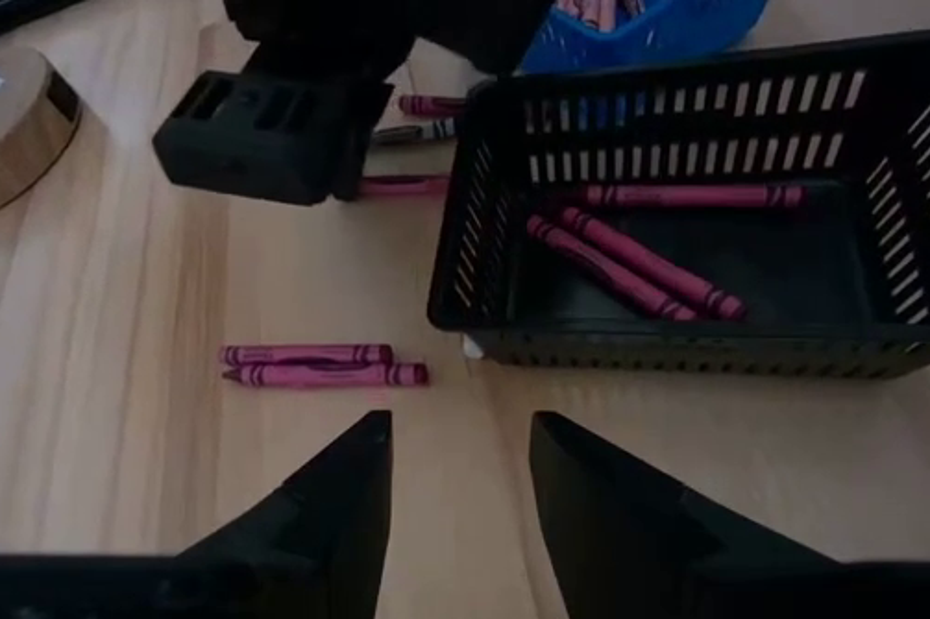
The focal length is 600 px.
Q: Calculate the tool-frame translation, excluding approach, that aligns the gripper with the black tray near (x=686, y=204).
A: Right: 10.0cm and up: 2.4cm.
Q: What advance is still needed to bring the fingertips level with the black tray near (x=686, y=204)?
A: 14.9cm.
